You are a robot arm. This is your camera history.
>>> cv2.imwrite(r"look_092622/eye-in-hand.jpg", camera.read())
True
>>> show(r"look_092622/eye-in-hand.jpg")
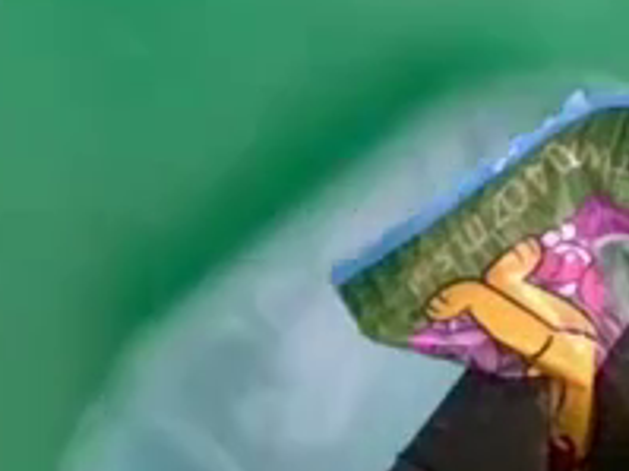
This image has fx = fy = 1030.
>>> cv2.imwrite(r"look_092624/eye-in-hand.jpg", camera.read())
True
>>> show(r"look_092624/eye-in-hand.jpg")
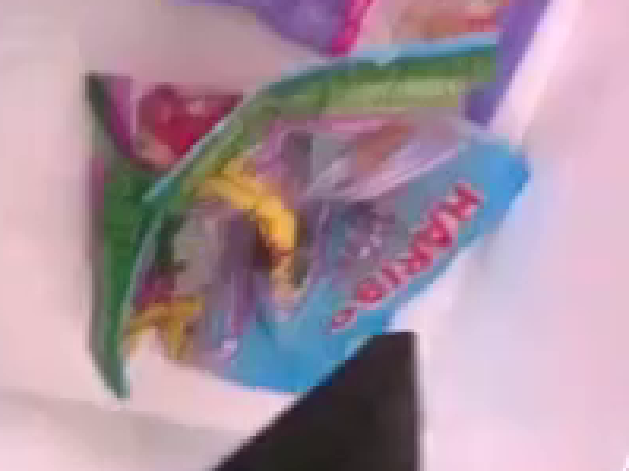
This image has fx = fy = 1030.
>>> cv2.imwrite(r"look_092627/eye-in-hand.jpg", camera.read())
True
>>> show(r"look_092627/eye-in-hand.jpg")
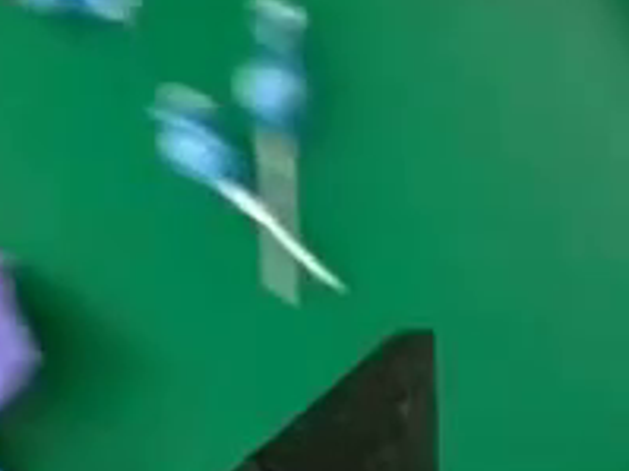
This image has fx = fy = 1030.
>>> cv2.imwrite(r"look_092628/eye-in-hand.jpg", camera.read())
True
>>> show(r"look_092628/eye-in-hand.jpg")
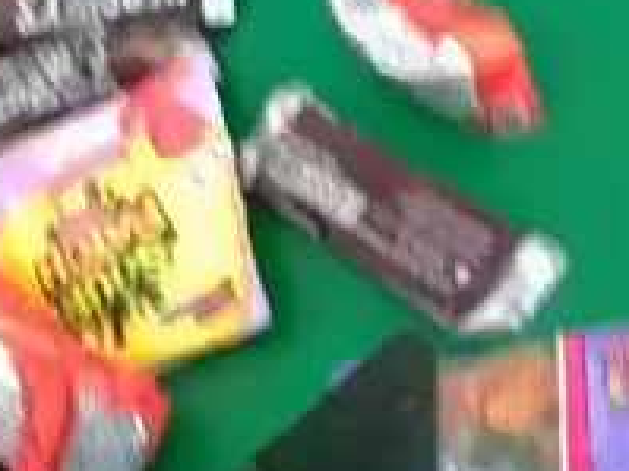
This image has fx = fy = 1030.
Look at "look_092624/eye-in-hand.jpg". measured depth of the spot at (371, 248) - 0.227 metres
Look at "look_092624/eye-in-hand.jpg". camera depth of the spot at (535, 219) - 0.230 metres
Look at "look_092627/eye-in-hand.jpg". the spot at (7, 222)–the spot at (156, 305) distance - 0.072 metres
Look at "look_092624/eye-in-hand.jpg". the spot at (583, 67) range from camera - 0.225 metres
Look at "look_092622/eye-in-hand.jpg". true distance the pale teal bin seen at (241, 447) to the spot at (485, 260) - 0.190 metres
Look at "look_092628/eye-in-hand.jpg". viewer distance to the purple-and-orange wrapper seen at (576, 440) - 0.181 metres
